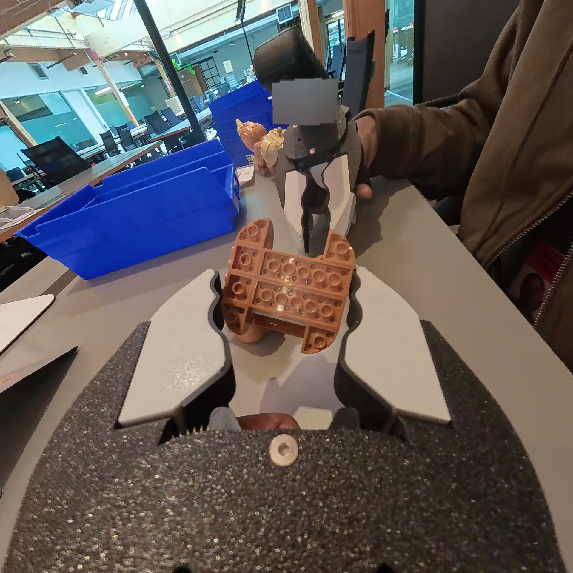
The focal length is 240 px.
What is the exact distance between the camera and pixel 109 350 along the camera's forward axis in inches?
10.18

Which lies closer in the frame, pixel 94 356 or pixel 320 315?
pixel 320 315

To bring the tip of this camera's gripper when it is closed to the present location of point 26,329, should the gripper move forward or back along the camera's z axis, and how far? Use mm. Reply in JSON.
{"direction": "forward", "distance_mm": 192}

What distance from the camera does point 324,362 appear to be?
0.182 metres

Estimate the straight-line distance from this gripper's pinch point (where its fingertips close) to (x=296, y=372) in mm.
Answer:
85

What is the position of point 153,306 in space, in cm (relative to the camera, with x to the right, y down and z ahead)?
(-16.3, 2.5, 29.5)

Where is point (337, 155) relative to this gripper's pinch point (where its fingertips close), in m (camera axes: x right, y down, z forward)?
(0.052, -0.124, 0.100)

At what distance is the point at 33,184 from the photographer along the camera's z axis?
427.0 cm

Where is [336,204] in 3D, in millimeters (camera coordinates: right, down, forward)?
(49, -82, 239)

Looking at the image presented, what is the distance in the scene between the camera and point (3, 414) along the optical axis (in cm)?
23.1

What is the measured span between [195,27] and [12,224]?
6.062 metres

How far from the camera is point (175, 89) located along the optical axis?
1272 mm

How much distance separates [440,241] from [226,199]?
27.2 centimetres

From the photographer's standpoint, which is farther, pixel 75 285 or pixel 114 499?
pixel 75 285

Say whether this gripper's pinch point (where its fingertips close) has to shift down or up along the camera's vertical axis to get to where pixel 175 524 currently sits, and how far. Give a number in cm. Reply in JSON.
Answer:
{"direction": "down", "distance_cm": 5.0}

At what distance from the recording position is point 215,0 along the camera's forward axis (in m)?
4.479

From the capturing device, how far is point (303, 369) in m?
0.182

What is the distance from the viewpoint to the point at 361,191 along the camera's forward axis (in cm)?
26.0

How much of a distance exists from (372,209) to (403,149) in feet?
0.271

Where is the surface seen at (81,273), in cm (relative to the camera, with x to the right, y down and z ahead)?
(-33.1, -2.0, 38.8)

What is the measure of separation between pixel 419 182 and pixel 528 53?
0.167 metres

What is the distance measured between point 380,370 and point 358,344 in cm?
1.1

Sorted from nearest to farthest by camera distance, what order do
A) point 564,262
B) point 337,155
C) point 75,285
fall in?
point 564,262 → point 337,155 → point 75,285

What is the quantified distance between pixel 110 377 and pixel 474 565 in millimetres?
87

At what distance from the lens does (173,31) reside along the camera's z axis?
491.1 centimetres

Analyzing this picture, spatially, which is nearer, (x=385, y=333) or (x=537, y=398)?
(x=385, y=333)

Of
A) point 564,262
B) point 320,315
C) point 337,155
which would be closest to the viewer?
point 320,315
